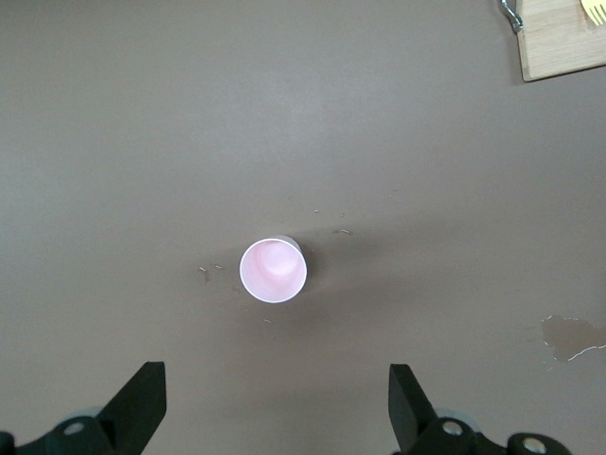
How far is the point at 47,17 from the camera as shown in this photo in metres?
0.475

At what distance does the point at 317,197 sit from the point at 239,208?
10.4cm

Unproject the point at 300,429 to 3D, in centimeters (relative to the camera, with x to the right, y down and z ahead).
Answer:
(-0.4, 29.7, 55.5)

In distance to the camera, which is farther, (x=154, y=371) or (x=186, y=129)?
(x=186, y=129)

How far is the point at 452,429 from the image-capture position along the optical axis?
102mm

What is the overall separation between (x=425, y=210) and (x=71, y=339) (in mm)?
532

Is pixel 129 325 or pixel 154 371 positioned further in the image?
pixel 129 325

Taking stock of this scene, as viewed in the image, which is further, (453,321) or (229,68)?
(453,321)

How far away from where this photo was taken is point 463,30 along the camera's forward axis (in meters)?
0.461

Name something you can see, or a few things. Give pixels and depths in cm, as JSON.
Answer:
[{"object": "cup", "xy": [272, 269], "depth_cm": 51.0}]

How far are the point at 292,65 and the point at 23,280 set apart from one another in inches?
18.78

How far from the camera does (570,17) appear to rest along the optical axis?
0.451 meters

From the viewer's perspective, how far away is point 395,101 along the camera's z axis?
478 millimetres

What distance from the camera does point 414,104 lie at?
0.477 metres

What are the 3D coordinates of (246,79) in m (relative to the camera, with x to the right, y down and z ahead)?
(-0.071, -0.187, 0.479)

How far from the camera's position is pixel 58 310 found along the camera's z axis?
0.538 meters

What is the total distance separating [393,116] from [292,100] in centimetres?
13.0

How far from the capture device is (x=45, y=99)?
491 mm
